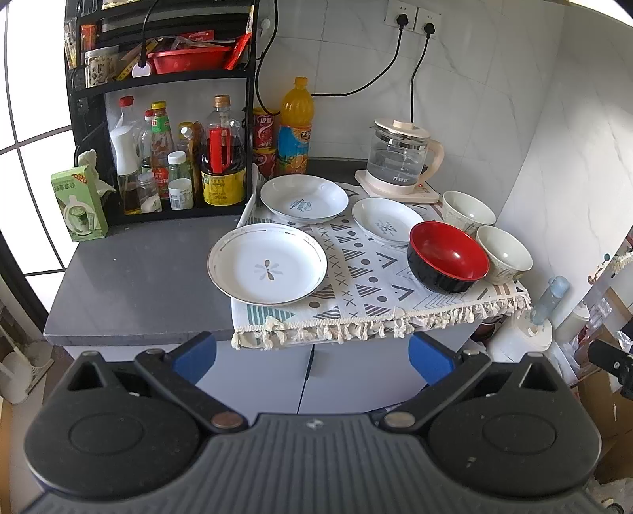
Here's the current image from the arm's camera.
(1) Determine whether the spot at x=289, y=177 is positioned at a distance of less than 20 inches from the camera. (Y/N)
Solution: N.
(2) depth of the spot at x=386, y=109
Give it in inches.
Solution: Looks like 29.1 inches.
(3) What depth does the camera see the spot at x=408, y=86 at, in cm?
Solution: Estimated at 69.9 centimetres.
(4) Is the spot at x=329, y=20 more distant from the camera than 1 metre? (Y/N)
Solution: N.
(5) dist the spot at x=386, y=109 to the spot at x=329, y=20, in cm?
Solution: About 30.5 centimetres.
